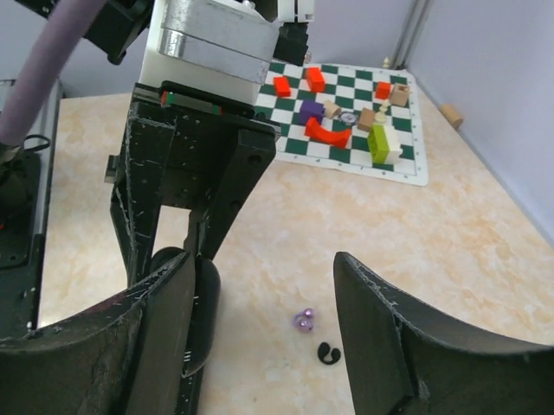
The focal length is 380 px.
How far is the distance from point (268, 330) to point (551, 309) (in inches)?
15.02

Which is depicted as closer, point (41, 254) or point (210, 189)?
point (210, 189)

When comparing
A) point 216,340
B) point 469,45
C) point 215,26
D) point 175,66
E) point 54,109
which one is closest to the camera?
point 215,26

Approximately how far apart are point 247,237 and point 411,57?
61.5 cm

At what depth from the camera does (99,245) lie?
48.9 cm

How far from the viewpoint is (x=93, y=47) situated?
0.664 m

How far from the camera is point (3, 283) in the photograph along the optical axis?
0.443m

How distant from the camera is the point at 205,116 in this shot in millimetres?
185

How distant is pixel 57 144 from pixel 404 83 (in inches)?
26.53

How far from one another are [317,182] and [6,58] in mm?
588

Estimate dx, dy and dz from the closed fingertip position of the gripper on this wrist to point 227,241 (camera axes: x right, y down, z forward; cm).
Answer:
(-6.3, 2.5, 36.4)

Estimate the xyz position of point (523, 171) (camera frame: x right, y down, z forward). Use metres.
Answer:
(0.412, -0.060, 0.624)

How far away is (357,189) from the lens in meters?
0.596

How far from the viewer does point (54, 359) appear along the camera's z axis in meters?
0.051

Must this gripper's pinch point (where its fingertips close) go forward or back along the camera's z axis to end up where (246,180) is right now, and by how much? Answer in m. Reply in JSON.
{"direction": "forward", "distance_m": 0.054}

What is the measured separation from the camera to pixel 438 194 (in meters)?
0.606

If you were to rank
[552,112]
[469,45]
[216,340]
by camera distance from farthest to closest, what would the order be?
1. [469,45]
2. [552,112]
3. [216,340]

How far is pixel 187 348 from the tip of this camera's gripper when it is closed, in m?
0.079

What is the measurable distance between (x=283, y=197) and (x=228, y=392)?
0.924 ft

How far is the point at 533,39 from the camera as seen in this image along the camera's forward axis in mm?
574

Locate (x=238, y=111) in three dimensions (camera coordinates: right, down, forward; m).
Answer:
(-0.020, -0.051, 0.198)

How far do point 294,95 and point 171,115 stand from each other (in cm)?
58.7

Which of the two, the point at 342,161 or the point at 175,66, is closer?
the point at 175,66

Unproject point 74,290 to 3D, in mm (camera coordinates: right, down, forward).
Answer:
(-245, 100, 449)

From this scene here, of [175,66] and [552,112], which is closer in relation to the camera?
[175,66]

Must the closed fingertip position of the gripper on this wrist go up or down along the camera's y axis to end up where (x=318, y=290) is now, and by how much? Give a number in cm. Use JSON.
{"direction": "down", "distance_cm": 8.5}

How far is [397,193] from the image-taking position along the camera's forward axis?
59.9 centimetres
